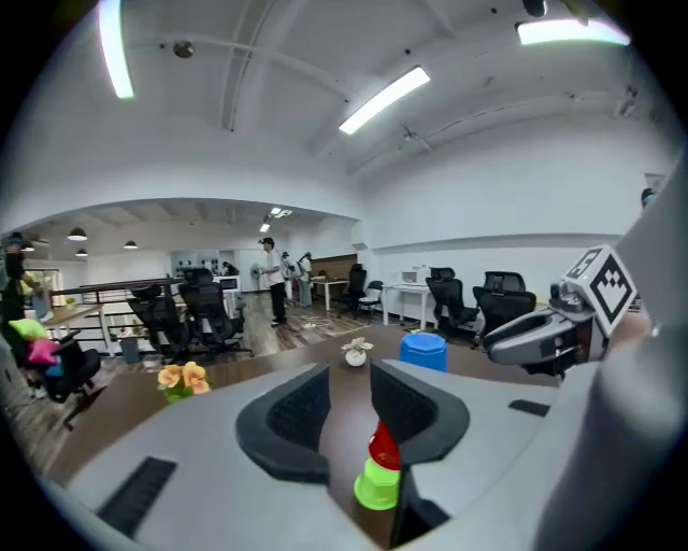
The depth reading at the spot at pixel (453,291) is 5.5 ft.
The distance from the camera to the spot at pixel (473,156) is 5.4 ft.
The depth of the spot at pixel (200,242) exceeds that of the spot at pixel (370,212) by 2.1 ft.
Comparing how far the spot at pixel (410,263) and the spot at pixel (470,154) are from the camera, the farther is the spot at pixel (410,263).
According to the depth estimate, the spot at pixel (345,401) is 1.1 ft from the camera.
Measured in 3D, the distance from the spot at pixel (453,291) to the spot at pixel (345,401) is 6.0 ft.
